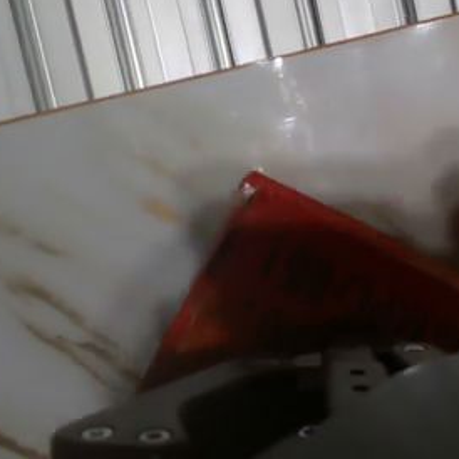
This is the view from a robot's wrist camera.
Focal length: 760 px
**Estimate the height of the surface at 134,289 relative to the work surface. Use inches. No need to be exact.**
Its height is 0in.

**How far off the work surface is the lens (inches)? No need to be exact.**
It's 14in up.

